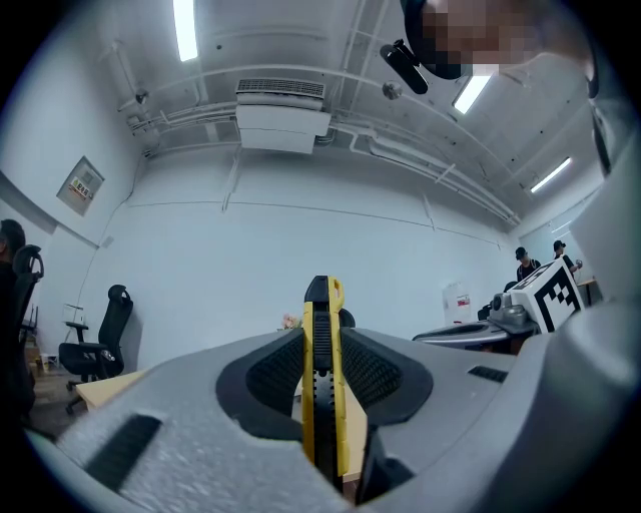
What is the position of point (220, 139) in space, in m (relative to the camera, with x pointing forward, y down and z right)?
(1.576, -1.576, -1.364)

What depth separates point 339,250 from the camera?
1421 millimetres

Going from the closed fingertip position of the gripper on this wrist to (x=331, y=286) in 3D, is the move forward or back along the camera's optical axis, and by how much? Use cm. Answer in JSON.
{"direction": "forward", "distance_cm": 2.0}

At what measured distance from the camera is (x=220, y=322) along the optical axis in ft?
3.37

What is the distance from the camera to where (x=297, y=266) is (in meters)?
1.30

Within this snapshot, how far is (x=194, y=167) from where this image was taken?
148.2 cm

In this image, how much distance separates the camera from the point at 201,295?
106.5 cm

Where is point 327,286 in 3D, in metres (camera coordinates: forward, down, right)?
(0.130, 0.028, 0.006)

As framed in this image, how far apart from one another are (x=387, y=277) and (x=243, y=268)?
1332 millimetres

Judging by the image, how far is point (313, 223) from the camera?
1.48m

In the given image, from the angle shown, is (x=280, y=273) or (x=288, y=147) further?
(x=288, y=147)

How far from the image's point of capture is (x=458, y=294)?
49.28 inches

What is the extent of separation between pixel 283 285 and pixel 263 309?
25.4 cm

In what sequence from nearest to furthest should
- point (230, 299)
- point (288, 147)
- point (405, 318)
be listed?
point (230, 299) → point (405, 318) → point (288, 147)

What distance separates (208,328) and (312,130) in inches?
82.97

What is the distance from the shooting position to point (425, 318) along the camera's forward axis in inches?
52.01

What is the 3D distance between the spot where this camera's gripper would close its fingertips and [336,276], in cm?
123.4

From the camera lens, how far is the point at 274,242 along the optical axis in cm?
134.0

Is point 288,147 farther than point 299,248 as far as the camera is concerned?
Yes

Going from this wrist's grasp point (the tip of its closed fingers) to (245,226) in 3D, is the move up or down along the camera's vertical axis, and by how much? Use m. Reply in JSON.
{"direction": "up", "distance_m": 0.307}

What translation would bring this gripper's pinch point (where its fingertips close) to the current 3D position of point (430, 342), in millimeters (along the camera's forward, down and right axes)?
(20, 44, 113)

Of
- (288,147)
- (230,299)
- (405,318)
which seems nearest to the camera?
(230,299)

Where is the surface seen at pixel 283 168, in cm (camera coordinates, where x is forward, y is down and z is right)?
(169.9, -104.6, -43.9)

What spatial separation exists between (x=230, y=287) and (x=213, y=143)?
1915 millimetres

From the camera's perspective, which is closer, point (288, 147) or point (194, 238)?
point (194, 238)

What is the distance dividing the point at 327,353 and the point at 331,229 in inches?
56.20

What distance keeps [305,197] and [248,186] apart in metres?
0.66
